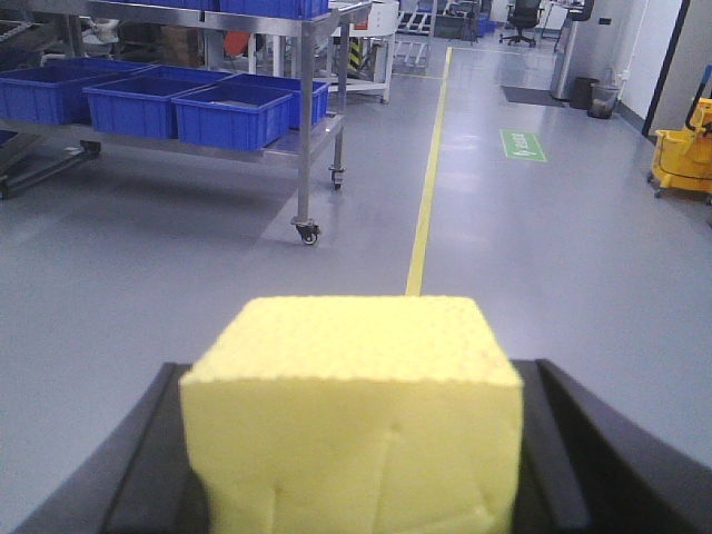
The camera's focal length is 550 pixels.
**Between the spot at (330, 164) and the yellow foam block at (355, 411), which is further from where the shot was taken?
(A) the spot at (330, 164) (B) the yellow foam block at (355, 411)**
A

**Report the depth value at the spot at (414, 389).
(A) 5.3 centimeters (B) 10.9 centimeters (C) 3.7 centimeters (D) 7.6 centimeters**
D

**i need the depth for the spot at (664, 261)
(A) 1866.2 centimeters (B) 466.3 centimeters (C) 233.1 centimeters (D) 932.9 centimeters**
C

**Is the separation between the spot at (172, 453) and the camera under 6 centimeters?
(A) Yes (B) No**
B

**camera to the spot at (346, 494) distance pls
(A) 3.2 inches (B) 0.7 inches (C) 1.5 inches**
A

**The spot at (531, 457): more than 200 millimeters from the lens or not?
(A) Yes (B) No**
B

